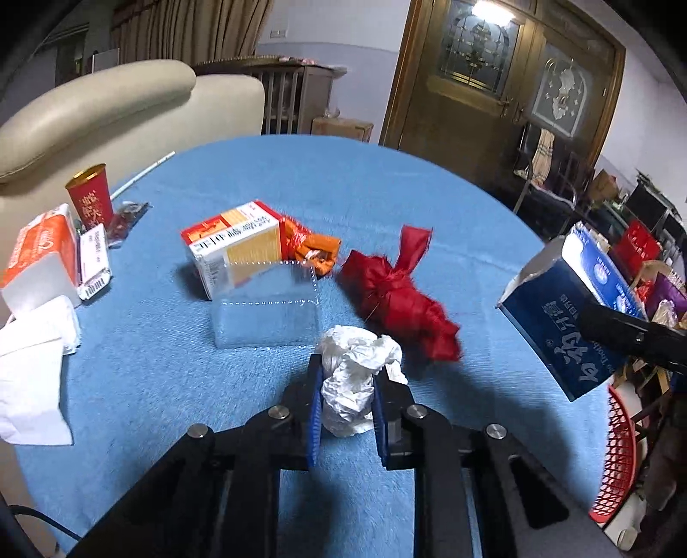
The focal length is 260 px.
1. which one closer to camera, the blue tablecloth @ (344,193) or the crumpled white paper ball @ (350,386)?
the crumpled white paper ball
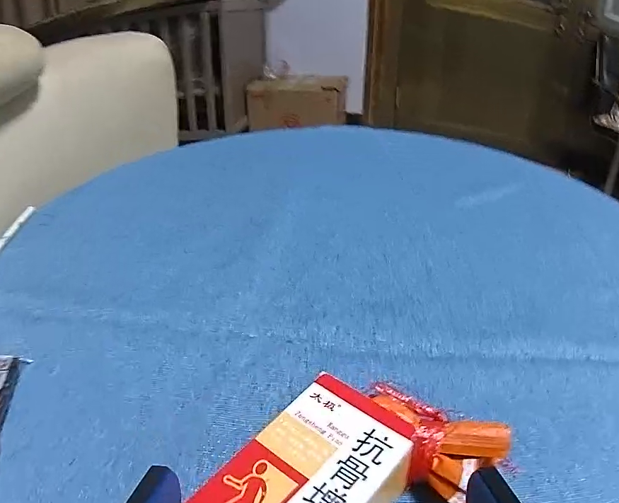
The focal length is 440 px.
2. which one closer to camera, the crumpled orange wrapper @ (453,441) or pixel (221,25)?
the crumpled orange wrapper @ (453,441)
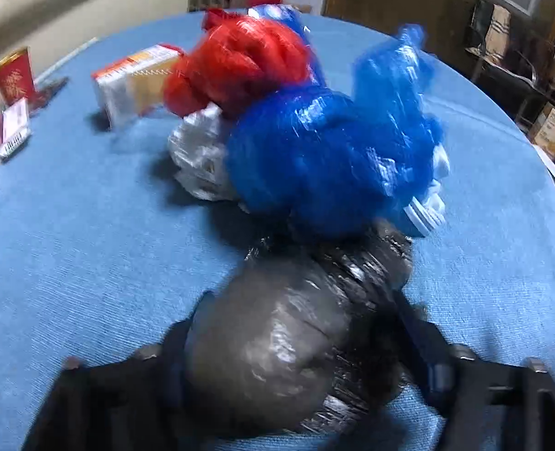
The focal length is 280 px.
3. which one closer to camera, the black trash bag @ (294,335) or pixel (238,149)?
the black trash bag @ (294,335)
